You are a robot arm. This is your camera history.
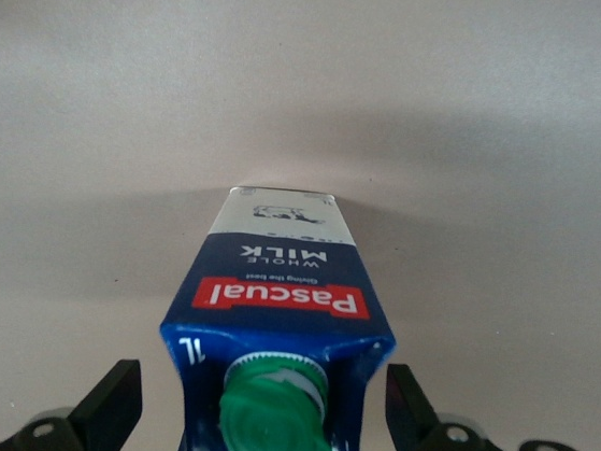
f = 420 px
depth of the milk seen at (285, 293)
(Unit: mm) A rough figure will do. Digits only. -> 147
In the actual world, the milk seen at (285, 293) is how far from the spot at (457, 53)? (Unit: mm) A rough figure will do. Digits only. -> 221
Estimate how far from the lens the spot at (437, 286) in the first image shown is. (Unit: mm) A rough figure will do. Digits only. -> 331
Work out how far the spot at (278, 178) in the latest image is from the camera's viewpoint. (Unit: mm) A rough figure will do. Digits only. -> 300
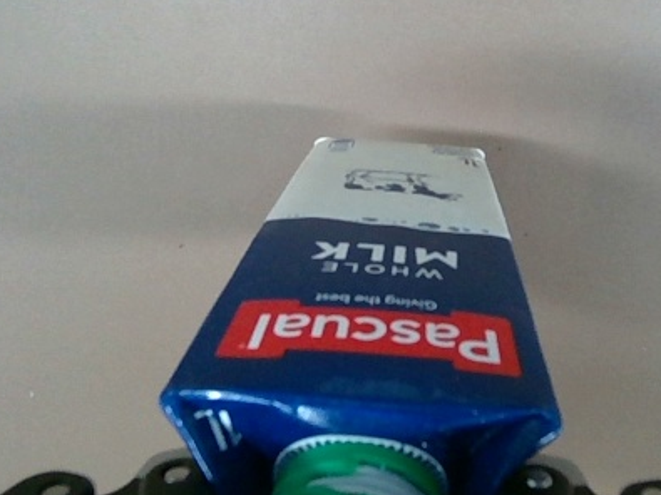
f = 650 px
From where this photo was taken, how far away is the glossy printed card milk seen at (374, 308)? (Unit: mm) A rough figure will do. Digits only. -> 141
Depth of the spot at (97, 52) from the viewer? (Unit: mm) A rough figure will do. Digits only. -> 386
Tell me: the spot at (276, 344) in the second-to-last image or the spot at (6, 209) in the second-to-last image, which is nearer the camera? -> spot at (276, 344) in the second-to-last image
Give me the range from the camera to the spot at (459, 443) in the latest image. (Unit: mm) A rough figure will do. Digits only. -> 115
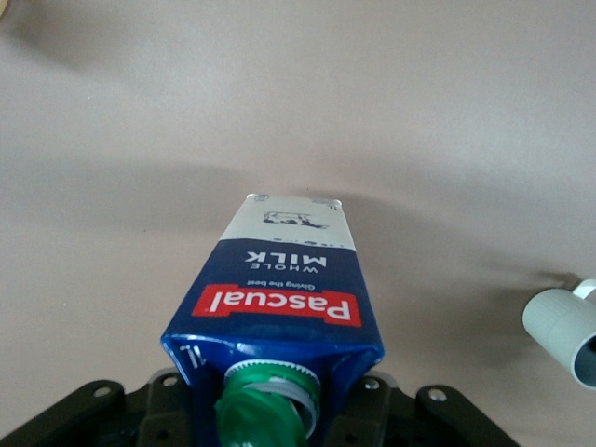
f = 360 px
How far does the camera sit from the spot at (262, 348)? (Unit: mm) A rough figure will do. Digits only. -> 111
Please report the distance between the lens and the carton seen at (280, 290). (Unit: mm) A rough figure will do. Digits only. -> 139
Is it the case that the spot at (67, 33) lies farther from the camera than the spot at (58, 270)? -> No.
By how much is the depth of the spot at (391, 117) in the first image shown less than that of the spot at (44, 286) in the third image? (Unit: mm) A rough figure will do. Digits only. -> 176
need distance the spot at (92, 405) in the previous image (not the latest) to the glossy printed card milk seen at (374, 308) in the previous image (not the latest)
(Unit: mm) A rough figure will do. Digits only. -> 388
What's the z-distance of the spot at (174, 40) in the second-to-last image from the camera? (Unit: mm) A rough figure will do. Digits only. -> 379
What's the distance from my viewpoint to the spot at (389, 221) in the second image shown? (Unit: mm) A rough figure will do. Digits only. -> 184
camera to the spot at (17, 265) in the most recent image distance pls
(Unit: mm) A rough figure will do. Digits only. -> 458
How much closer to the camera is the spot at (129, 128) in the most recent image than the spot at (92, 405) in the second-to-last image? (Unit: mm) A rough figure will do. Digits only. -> 64
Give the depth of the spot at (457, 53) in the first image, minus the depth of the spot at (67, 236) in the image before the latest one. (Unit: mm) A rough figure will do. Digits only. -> -152
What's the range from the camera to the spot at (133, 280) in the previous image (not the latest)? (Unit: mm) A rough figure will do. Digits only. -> 437
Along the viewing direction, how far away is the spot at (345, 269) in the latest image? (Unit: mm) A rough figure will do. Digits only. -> 160
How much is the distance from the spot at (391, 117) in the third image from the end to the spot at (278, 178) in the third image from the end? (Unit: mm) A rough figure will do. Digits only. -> 89
